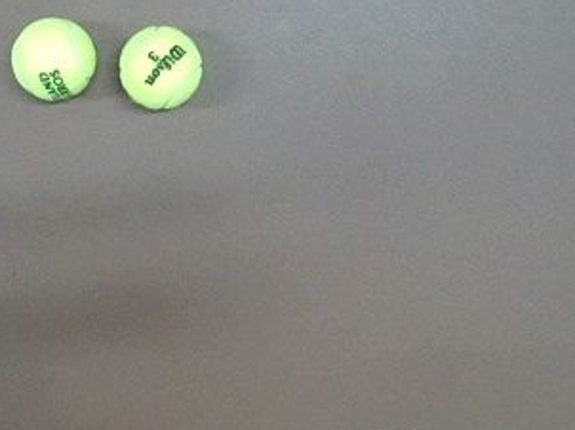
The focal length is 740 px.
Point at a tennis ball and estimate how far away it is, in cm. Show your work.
Location: (160, 59)
Endpoints: (160, 27), (160, 109)
Size in the image = 109 − 27 = 82 px
Actual size ≈ 6.6 cm
Depth = focal length × actual size / size in the image = 740 × 6.6 / 82 = 59.6 cm
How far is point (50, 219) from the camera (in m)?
0.667
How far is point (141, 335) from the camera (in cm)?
67.9
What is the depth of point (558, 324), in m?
0.664
